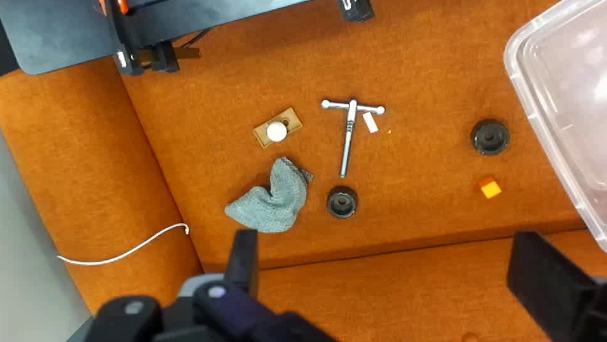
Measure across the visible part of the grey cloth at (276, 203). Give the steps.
Physical span ≈ 9.8 cm
Opposite edges: (259, 186), (294, 223)
Span in the image = √((294 − 259)² + (223 − 186)²) = 51 px
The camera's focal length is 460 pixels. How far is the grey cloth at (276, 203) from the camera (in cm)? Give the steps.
Depth = focal length × physical span ÷ span in the image = 460 × 9.8 ÷ 51 = 88.4 cm
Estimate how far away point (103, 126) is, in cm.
85.6
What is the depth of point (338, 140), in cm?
86.9
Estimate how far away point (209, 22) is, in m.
0.538
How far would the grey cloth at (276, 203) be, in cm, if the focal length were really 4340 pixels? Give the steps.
Depth = focal length × physical span ÷ span in the image = 4340 × 9.8 ÷ 51 = 834.0 cm
